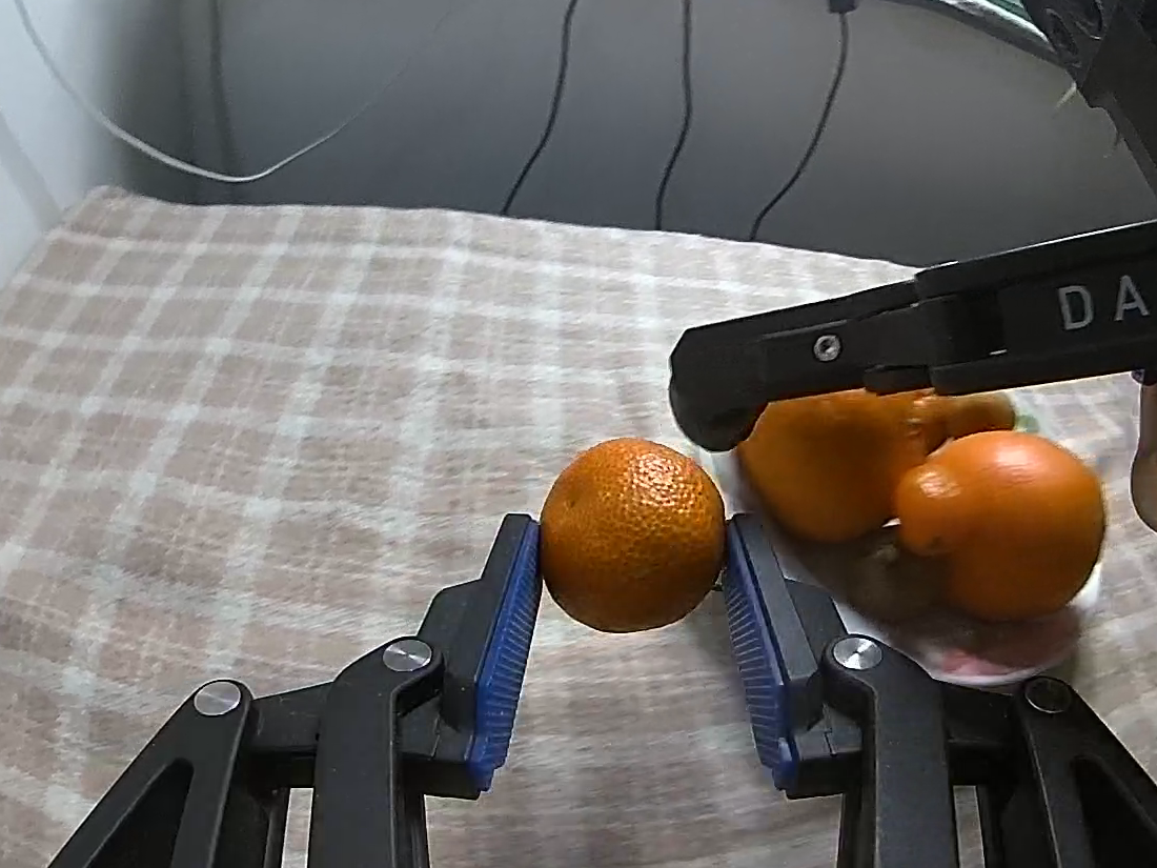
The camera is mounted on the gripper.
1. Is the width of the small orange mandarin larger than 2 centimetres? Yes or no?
Yes.
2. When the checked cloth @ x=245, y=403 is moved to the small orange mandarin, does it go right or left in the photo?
right
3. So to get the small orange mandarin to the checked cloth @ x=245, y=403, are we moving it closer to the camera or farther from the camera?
farther
